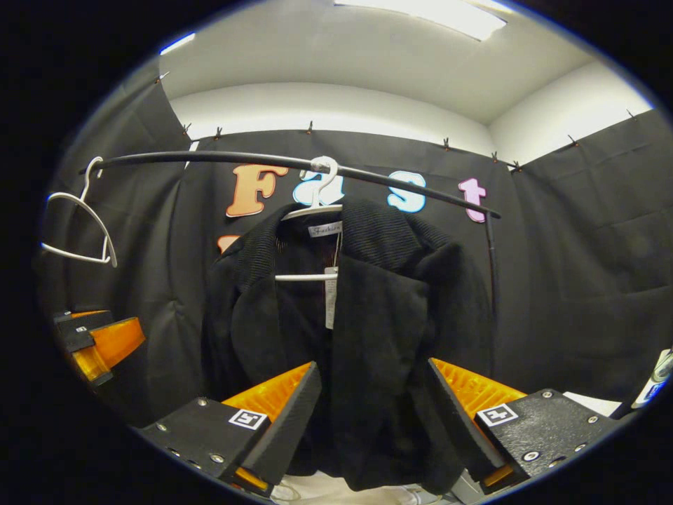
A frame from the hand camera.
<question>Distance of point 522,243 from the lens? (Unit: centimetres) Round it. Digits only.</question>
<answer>99</answer>
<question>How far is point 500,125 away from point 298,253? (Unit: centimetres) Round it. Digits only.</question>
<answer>318</answer>
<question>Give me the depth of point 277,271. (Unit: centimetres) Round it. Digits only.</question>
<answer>30</answer>
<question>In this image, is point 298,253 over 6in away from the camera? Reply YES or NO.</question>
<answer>YES</answer>
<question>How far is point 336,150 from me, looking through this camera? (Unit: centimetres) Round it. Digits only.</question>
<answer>106</answer>
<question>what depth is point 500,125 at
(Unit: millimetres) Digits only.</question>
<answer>1849</answer>
